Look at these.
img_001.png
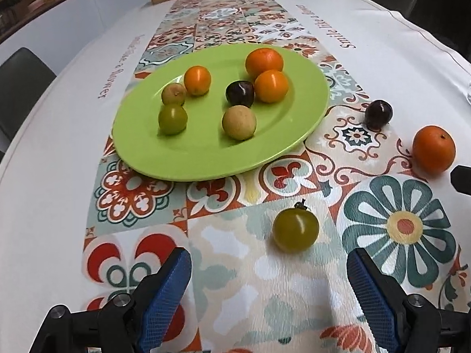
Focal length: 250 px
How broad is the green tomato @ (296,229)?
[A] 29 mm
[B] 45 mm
A
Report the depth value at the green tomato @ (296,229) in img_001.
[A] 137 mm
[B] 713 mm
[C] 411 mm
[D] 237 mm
A
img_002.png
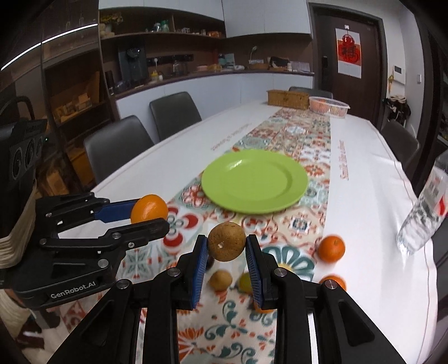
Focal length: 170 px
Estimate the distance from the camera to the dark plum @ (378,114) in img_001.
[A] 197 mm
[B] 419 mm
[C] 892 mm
A
